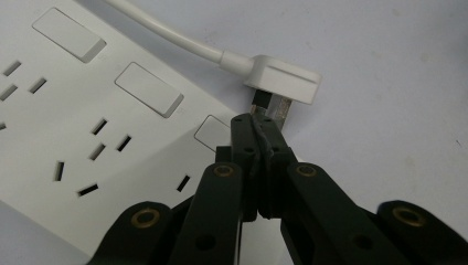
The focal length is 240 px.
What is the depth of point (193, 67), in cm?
14.3
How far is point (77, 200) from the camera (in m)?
0.097
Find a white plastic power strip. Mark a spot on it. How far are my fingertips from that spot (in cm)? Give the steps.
Where the fingertips would meet: at (254, 148), depth: about 11.4 cm
White plastic power strip: at (102, 154), depth: about 10.2 cm
Forward = object depth - fingertip depth = 10.2 - 11.4 = -1.2 cm
Right of the fingertips: about -6.6 cm
Down from the fingertips: about 0.2 cm
Distance = sqrt(forward^2 + right^2 + down^2) = sqrt((-1.2)^2 + (-6.6)^2 + 0.2^2) = 6.7 cm
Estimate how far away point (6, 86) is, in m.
0.100
